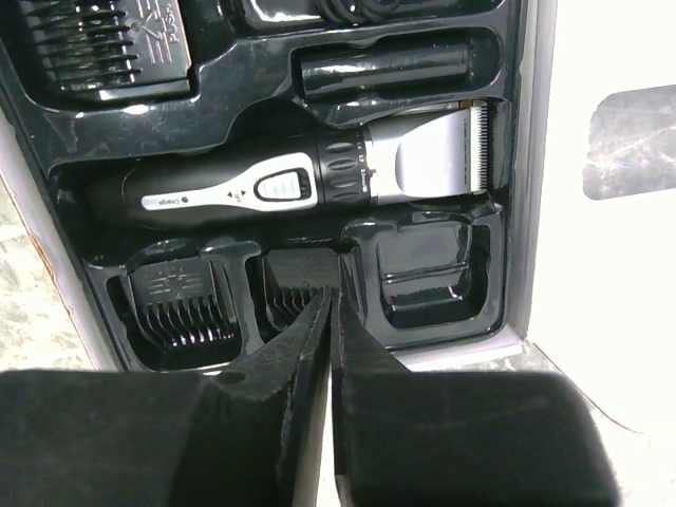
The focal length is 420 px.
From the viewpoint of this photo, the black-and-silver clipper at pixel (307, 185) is 17 cm away.
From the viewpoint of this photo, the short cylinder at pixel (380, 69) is 16 cm away.
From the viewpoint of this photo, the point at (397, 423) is 3 cm away.
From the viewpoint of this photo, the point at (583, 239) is 19 cm away.
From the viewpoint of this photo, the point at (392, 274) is 21 cm away.
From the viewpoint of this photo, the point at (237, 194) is 17 cm away.
